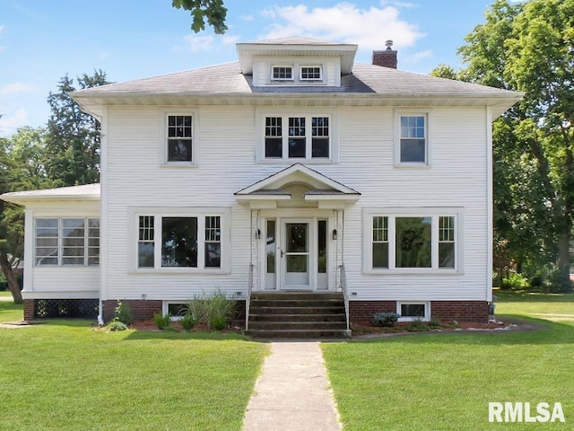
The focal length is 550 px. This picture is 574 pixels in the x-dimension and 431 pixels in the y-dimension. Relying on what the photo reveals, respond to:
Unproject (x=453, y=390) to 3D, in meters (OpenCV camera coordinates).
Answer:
(2.32, 2.43, 7.60)

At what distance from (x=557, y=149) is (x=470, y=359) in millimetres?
26281

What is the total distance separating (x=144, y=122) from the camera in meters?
15.3

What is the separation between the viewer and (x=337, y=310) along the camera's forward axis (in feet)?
45.3

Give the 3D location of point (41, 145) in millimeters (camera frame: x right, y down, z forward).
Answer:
(-24380, -6908, 54219)

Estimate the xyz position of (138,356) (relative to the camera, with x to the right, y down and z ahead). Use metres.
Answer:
(-2.69, 2.56, 9.89)

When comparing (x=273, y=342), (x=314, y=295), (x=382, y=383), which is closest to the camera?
(x=382, y=383)

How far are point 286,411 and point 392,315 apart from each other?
8.15 meters

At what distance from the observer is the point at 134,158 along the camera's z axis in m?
15.2

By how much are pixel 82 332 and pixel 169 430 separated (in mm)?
8165

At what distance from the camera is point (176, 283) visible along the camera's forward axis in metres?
15.2

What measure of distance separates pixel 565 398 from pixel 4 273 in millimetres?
27751

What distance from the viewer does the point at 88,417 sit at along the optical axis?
20.9 ft

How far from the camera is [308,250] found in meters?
15.4

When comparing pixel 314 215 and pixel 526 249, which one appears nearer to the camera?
pixel 314 215

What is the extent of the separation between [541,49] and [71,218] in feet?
83.8

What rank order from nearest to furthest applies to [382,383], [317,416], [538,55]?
[317,416], [382,383], [538,55]

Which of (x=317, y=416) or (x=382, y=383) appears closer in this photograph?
(x=317, y=416)

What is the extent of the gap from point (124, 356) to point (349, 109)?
9093mm

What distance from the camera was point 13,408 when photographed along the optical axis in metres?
6.73

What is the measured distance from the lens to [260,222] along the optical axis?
15.3 meters

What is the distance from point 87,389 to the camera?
7594 mm

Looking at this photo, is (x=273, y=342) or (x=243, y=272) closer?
(x=273, y=342)
